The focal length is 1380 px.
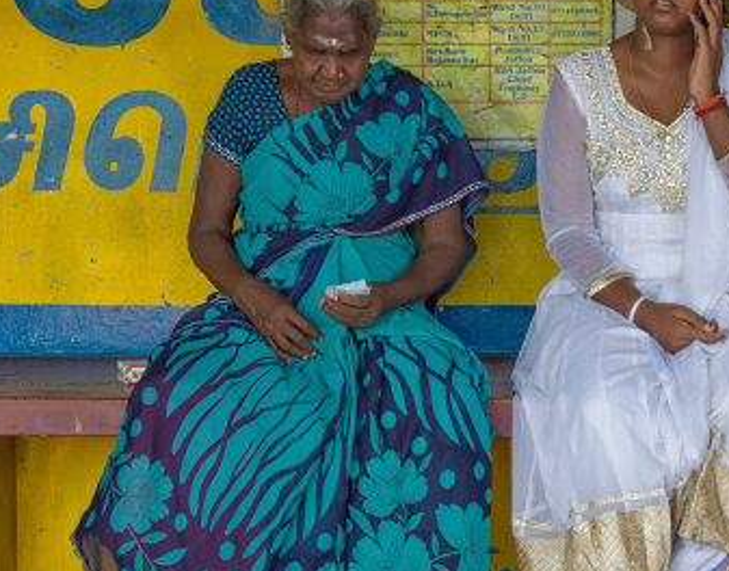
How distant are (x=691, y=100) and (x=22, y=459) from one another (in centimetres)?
210

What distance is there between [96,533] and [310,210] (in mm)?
954

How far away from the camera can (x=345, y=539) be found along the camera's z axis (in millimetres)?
3244

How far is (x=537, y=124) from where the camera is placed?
157 inches

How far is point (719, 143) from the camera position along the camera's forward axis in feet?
10.5

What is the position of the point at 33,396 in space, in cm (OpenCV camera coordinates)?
(-82, 27, 343)

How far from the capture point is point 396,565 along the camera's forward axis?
3210 mm

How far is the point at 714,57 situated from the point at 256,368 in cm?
133

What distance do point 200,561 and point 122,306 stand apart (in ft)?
3.42

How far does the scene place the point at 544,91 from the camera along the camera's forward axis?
13.1 ft

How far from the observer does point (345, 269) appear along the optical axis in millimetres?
3491

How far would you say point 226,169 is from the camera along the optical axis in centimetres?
365

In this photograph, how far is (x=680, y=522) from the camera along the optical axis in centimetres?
308

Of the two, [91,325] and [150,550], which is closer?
[150,550]

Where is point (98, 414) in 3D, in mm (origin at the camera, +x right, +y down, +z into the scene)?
(-654, 316, 3421)

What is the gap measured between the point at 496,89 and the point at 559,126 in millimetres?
553

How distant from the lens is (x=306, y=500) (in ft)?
10.6

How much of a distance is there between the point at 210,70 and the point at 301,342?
1.02 metres

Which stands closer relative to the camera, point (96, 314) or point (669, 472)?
point (669, 472)

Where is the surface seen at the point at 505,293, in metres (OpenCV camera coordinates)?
(0.41, 0.02, 4.02)
